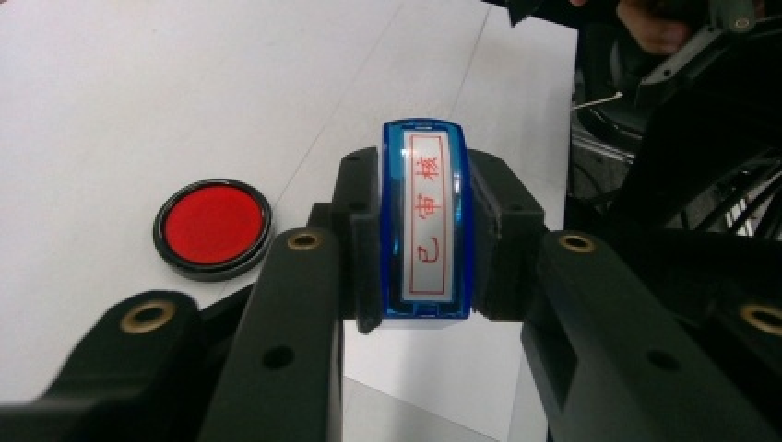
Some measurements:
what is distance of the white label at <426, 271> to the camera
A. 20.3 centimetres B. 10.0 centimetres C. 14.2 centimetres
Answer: B
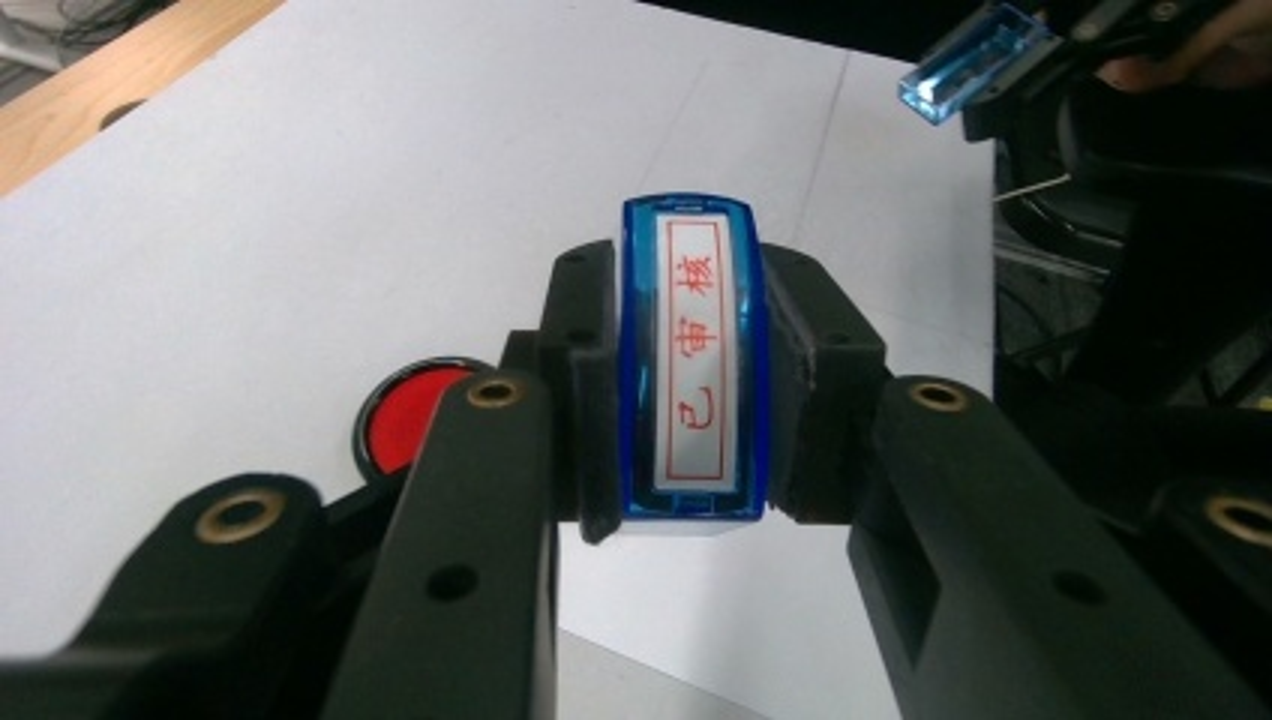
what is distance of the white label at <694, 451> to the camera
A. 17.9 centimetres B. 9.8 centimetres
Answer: B
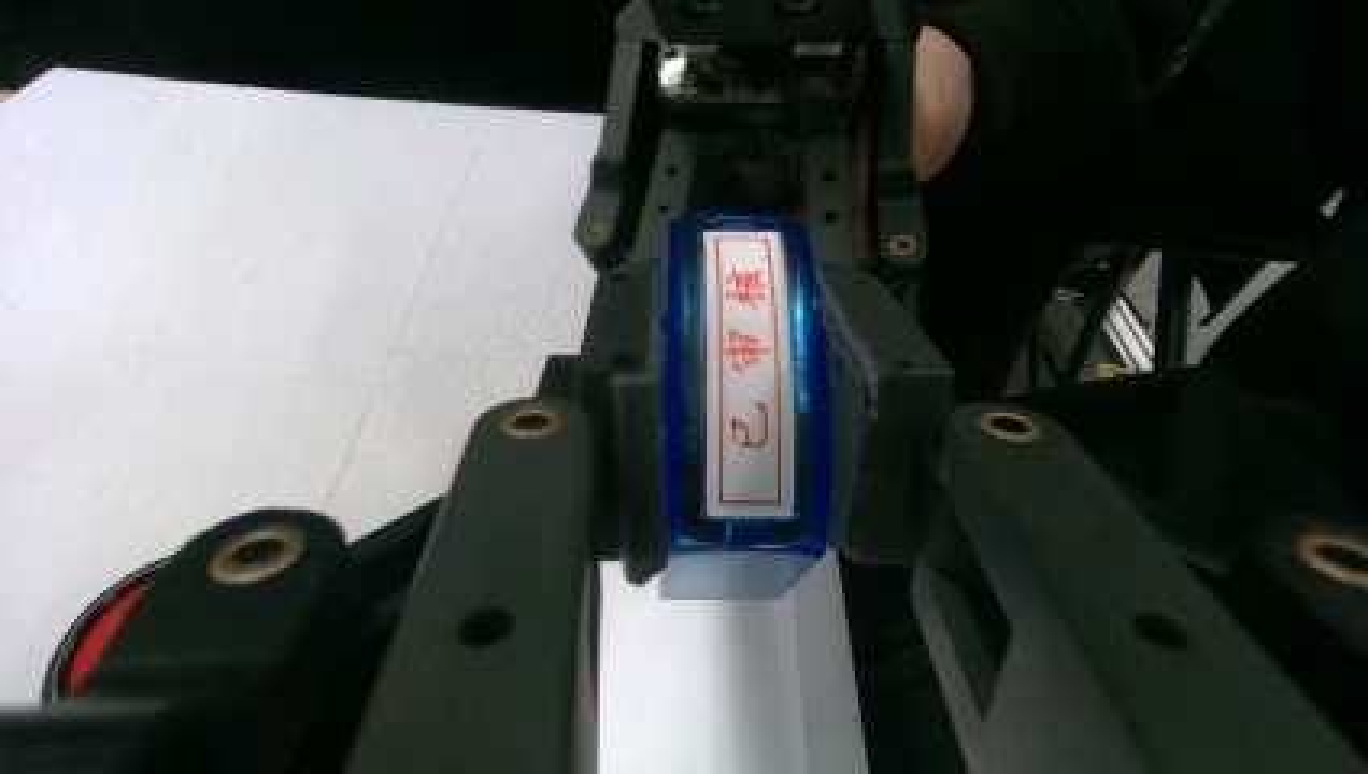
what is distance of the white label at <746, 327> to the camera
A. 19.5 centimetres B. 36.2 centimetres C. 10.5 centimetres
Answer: C
